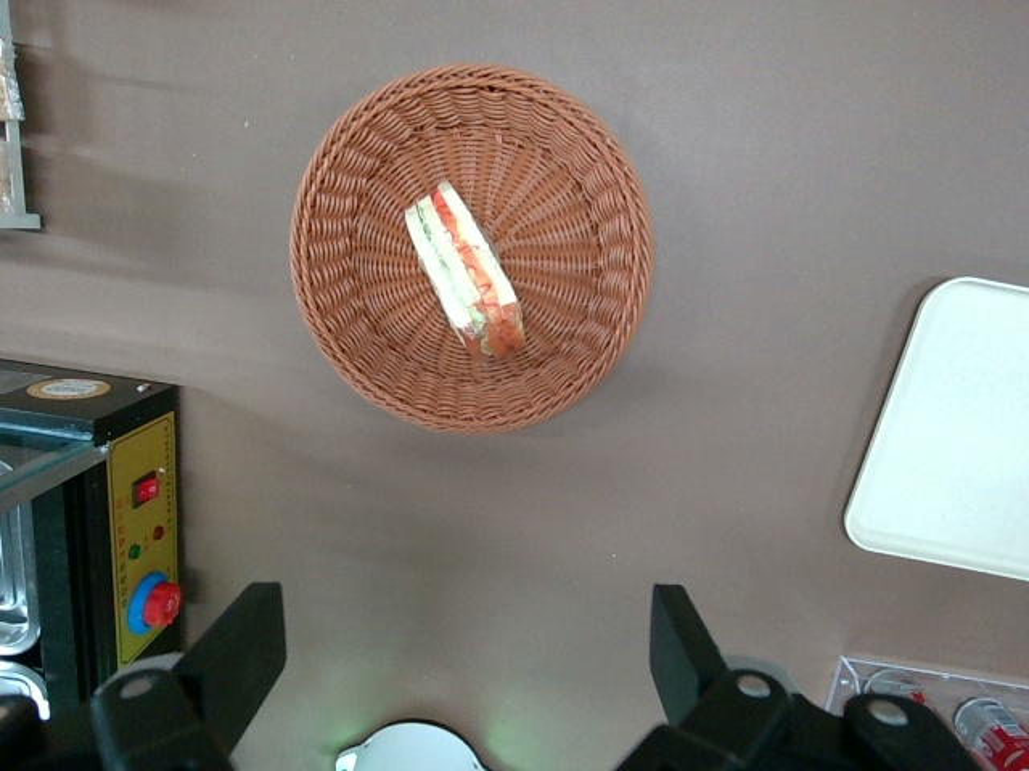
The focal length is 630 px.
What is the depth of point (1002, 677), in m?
0.638
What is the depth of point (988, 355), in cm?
55.1
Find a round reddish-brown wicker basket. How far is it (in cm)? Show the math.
Pixel: (344, 175)
Opposite edges: (471, 66), (471, 431)
Size in pixels = 431 - 66 = 365 px
Physical size ≈ 28.9 cm
Distance from the camera = focal length × physical size / size in pixels = 630 × 28.9 / 365 = 49.9 cm
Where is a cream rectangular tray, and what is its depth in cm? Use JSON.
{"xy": [957, 434], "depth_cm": 57.1}
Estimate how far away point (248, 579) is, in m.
0.665
